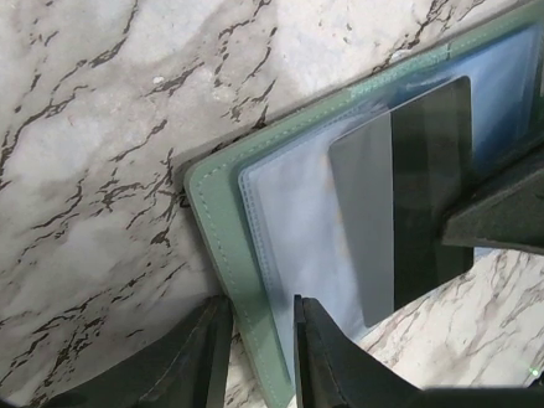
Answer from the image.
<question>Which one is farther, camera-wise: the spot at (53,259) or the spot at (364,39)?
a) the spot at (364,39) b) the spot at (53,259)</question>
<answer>a) the spot at (364,39)</answer>
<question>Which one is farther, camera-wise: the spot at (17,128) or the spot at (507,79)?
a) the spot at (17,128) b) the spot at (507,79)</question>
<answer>b) the spot at (507,79)</answer>
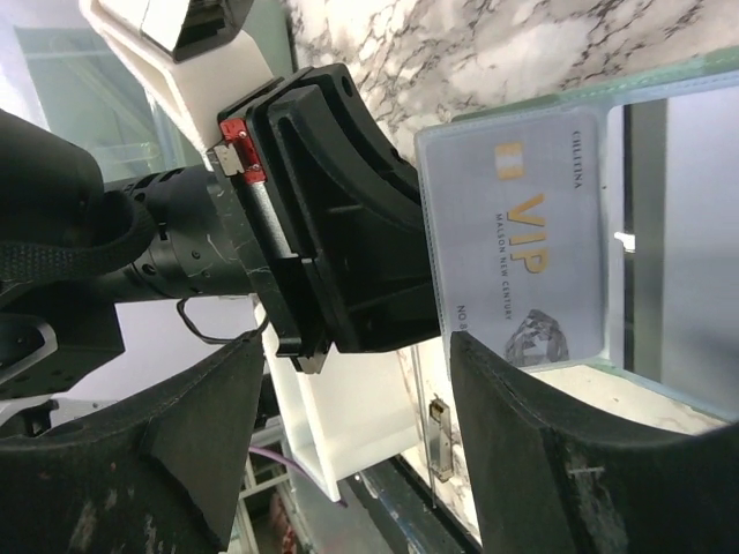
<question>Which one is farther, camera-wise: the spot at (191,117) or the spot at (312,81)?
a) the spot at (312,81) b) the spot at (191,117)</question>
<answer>a) the spot at (312,81)</answer>
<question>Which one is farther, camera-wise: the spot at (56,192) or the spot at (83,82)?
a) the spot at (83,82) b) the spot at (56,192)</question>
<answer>a) the spot at (83,82)</answer>
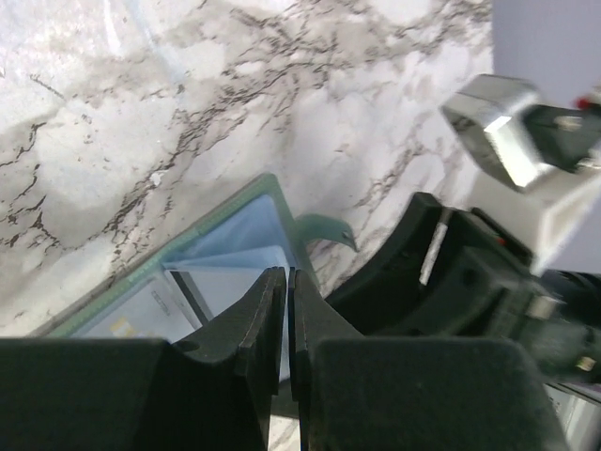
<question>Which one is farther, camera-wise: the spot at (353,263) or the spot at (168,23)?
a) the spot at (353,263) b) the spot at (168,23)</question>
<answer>a) the spot at (353,263)</answer>
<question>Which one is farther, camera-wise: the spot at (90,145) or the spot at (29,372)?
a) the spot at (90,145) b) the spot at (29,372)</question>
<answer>a) the spot at (90,145)</answer>
